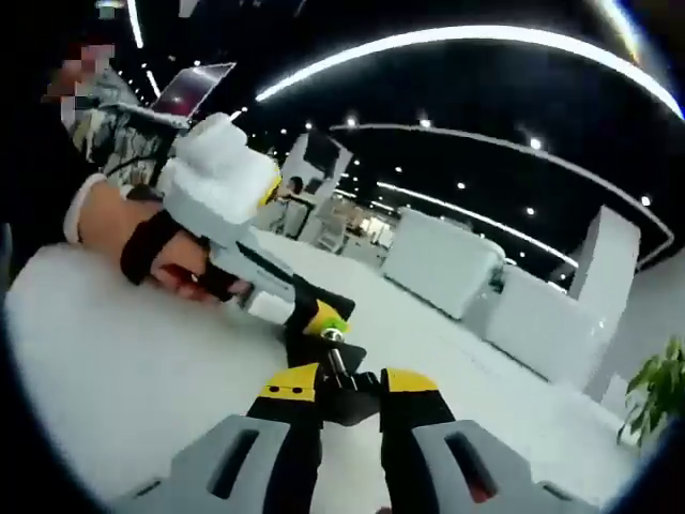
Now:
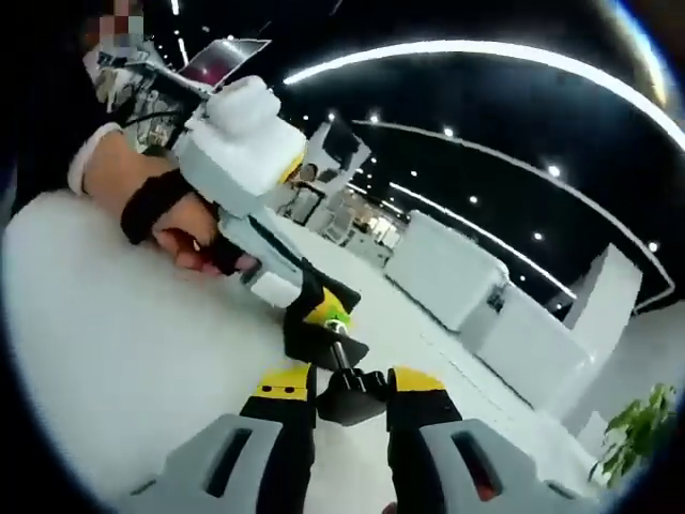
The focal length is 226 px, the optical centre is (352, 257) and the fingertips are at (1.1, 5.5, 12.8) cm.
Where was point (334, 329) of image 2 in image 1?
[331, 337]
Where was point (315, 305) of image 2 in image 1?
[311, 318]
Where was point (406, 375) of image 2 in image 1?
[398, 376]
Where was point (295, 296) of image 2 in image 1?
[290, 312]
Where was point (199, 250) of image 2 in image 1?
[197, 281]
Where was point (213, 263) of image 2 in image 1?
[210, 292]
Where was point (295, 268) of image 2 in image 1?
[287, 285]
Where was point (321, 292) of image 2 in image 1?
[315, 305]
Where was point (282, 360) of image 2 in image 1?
[284, 370]
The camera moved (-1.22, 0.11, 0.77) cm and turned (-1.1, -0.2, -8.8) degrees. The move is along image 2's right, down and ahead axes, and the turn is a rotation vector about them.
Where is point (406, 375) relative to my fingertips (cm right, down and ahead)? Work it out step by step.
Match in image 1: (398, 376)
Lens distortion: too large to triangulate
Depth by eye ≈ 8.9 cm
Right of the camera ≈ 2.4 cm
Down from the camera ≈ 5.3 cm
From the fingertips = (right, down, depth) - fingertips = (2.4, 5.3, 8.9) - (1.1, 5.5, 12.8) = (1.3, -0.2, -3.9) cm
If I closed now, would that point be between the fingertips? maybe
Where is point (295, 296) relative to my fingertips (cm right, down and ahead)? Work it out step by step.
Match in image 1: (290, 312)
Lens distortion: too large to triangulate
Depth by eye ≈ 14.2 cm
Right of the camera = (x - centre x) × depth / focal length = (295 - 352) × 14.2 / 226 = -3.6 cm
Down from the camera = (y - centre y) × depth / focal length = (296 - 257) × 14.2 / 226 = 2.5 cm
From the fingertips = (right, down, depth) - fingertips = (-3.6, 2.5, 14.2) - (1.1, 5.5, 12.8) = (-4.7, -3.0, 1.4) cm
If I closed now, would that point be between the fingertips? no
